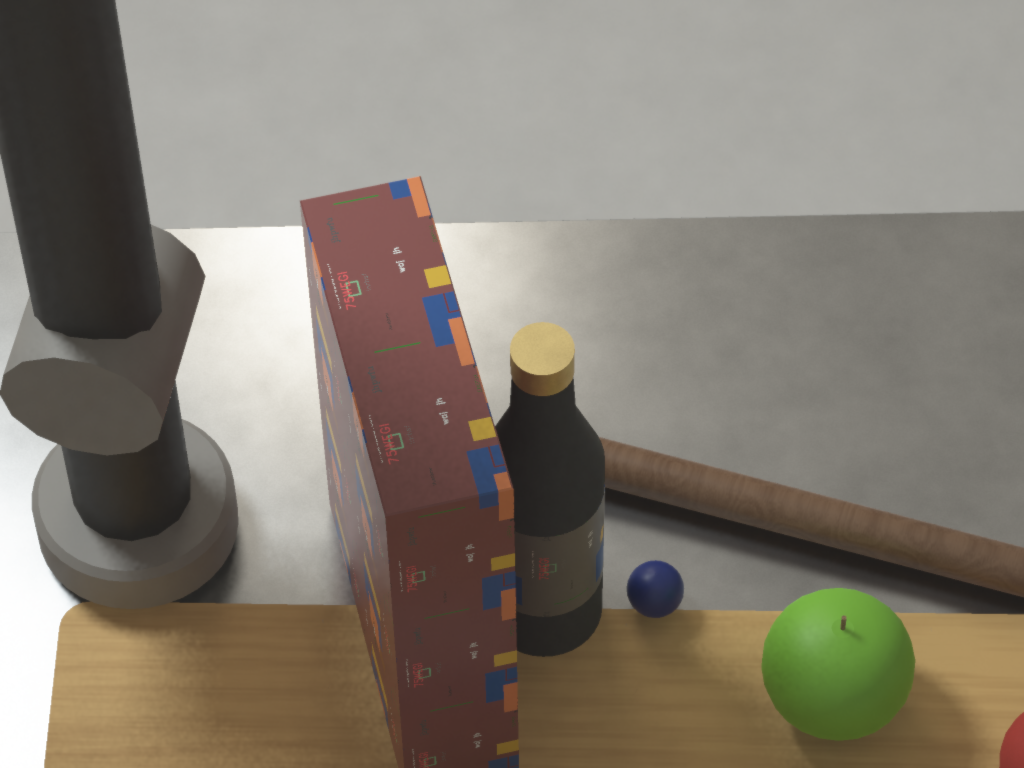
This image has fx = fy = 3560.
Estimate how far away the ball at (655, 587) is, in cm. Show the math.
True size: about 2.9 cm
Edges: (655, 560), (655, 617)
Apparent size = 617 - 560 = 57 px
Depth = focal length * true size / apparent size = 3560 * 2.9 / 57 = 181.1 cm
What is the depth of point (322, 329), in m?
1.682
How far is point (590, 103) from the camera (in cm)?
293.3
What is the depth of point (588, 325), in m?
1.940
